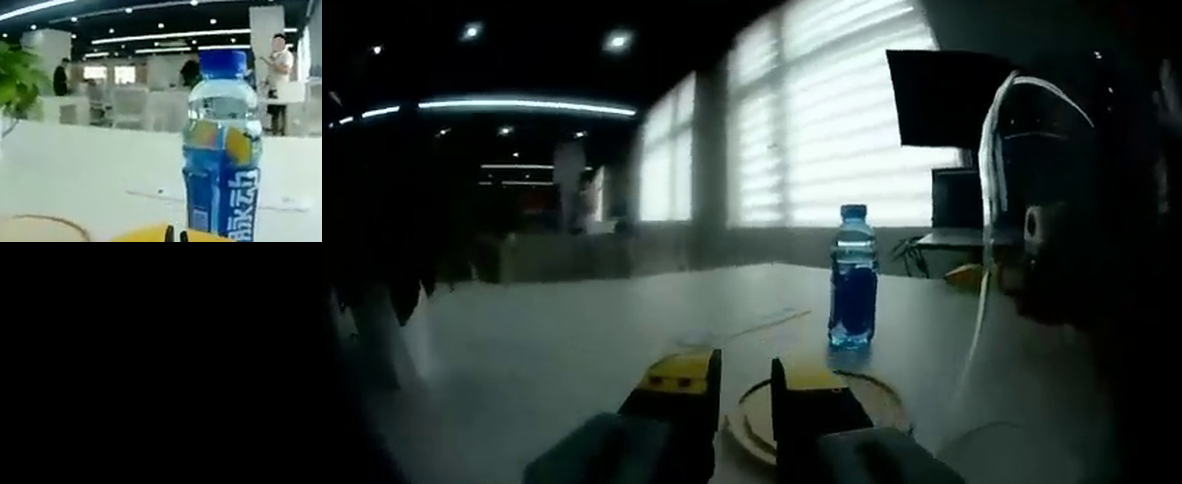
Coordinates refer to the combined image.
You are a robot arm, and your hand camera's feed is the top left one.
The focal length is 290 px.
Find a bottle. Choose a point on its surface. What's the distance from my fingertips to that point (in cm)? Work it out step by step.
Where the fingertips would meet: pixel (202, 206), depth ≈ 12.8 cm
Bottle: pixel (221, 148), depth ≈ 22.0 cm
Ahead = object depth − fingertip depth = 22.0 − 12.8 = 9.2 cm
Right of the fingertips ≈ 2.2 cm
Down from the fingertips ≈ -0.9 cm
Straight-line distance = √(ahead² + right² + down²) = √(9.2² + 2.2² + (-0.9)²) = 9.5 cm
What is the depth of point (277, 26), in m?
5.103
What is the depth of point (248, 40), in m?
5.241
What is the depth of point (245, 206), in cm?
22.2
